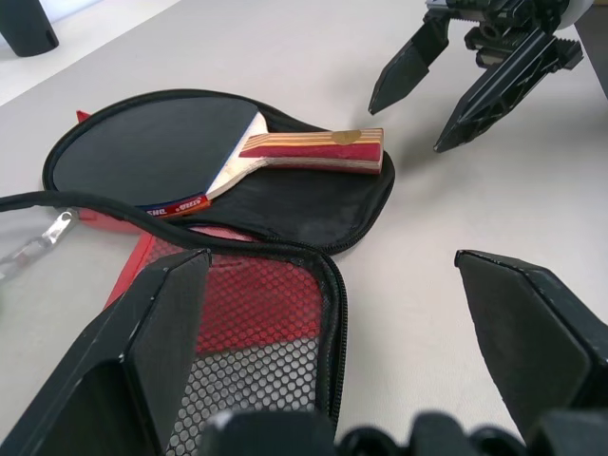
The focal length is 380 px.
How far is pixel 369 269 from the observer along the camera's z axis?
0.204 metres

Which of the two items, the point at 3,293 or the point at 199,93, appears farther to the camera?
the point at 199,93

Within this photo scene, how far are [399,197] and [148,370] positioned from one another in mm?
204

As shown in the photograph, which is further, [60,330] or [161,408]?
[60,330]

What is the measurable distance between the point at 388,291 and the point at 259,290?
6.5 centimetres

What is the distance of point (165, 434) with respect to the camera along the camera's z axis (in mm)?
69

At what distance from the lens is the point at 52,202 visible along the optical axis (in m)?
0.236

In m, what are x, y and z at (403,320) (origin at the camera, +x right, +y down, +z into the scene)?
(0.047, 0.044, 0.180)

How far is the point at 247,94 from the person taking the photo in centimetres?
37.3

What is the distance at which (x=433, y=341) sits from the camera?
17.1cm

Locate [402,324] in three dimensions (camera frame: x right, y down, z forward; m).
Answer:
(0.046, 0.045, 0.178)

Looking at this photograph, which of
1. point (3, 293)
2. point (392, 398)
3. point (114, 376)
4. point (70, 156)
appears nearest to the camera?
point (114, 376)

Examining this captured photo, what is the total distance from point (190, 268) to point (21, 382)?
0.152 meters

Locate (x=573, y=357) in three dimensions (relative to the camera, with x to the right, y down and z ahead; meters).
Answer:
(0.043, 0.021, 0.060)

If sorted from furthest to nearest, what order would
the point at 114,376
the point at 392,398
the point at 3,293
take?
the point at 3,293 > the point at 392,398 > the point at 114,376

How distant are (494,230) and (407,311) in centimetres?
7.8

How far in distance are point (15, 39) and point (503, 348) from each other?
2.300 ft

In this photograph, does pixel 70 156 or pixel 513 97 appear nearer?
pixel 513 97

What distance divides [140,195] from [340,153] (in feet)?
0.454

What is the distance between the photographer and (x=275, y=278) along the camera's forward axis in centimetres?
19.2

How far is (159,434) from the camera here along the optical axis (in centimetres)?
6.5

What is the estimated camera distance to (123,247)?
0.226 meters

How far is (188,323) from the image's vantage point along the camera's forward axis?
0.084 metres
